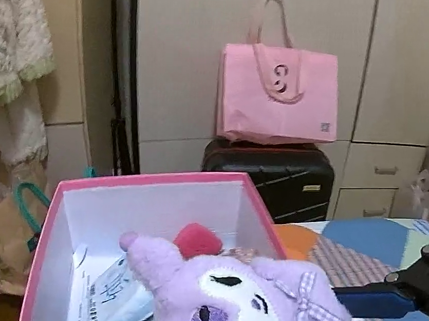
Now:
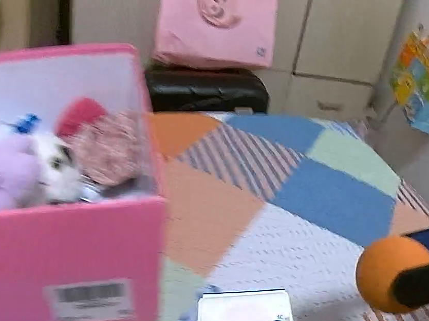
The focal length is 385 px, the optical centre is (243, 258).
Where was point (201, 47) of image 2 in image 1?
[267, 124]
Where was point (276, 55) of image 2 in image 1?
[339, 129]
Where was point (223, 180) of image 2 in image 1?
hidden
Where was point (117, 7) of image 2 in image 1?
[179, 80]
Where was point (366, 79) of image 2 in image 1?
[419, 142]
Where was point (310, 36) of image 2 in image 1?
[366, 103]
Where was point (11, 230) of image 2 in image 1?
out of view
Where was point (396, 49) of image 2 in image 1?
out of view
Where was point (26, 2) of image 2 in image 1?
[82, 71]
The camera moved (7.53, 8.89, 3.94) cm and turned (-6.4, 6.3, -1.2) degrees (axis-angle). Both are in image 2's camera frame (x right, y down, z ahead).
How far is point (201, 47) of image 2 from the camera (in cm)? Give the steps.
Match in image 1: (267, 124)
Lens distortion: too large to triangulate
Depth ≈ 87.5 cm
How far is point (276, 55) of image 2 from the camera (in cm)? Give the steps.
Match in image 1: (339, 129)
Lens distortion: too large to triangulate
Depth ≈ 108.6 cm
